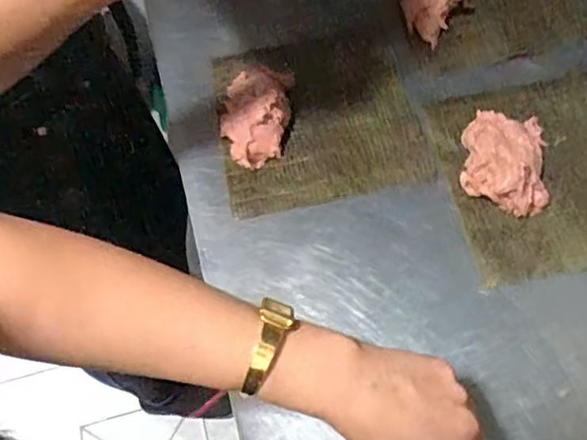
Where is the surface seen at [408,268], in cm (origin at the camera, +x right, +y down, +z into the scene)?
(9.3, 4.0, 50.6)

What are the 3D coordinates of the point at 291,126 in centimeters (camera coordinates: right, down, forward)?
(-0.2, -8.5, 57.1)

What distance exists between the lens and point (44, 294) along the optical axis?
29.2 cm

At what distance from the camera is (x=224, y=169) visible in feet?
1.879

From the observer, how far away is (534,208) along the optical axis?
526 millimetres

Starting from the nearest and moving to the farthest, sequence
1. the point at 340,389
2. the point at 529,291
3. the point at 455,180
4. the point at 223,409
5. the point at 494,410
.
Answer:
the point at 340,389, the point at 494,410, the point at 529,291, the point at 455,180, the point at 223,409

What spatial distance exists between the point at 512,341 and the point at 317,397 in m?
0.203

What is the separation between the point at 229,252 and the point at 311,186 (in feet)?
0.305

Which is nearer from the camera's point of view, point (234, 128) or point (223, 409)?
point (234, 128)

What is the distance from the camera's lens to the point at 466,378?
46.0cm

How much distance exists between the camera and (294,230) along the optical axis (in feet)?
1.760

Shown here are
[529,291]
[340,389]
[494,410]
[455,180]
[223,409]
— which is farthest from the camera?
[223,409]

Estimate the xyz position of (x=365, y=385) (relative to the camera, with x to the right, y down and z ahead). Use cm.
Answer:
(4.0, 9.1, 34.1)

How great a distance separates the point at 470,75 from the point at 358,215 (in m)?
0.200

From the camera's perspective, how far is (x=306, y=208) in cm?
54.6

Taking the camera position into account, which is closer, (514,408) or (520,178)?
(514,408)

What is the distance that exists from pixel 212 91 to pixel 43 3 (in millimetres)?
246

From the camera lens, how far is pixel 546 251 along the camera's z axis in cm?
51.4

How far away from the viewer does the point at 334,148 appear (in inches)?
22.06

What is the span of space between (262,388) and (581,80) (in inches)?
18.24

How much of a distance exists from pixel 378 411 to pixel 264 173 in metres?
0.277

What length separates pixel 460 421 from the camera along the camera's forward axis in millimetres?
362

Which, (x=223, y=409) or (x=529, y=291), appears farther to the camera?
(x=223, y=409)
